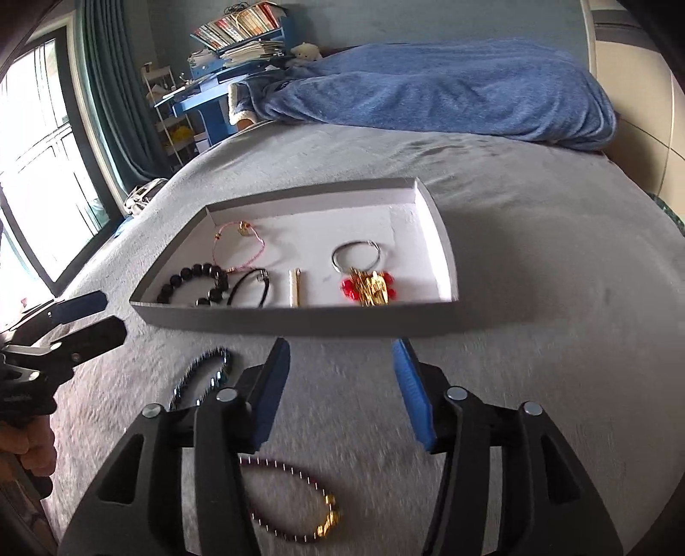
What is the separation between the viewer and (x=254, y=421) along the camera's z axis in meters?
0.068

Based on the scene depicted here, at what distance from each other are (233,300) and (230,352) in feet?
0.188

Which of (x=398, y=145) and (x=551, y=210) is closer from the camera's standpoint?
(x=551, y=210)

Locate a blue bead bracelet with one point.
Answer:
(201,377)

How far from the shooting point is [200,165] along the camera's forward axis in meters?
0.559

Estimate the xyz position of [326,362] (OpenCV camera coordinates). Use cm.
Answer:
(-0.9, 5.6, 17.4)

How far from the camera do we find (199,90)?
1.085 m

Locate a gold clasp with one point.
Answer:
(328, 524)

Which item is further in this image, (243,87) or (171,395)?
(243,87)

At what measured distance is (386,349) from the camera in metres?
0.175

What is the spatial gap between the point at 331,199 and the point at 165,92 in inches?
84.47

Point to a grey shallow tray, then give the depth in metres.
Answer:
(299, 319), 0.173 metres

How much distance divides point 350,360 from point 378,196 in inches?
8.03

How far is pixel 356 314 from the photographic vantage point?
16.4 cm

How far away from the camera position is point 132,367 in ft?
0.611

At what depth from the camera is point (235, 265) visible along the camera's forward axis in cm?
27.0

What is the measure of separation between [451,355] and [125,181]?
2.079m

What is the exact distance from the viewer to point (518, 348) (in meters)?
0.153

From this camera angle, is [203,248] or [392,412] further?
[203,248]

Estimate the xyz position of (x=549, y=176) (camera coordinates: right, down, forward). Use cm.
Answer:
(40.2, -19.9, 35.3)
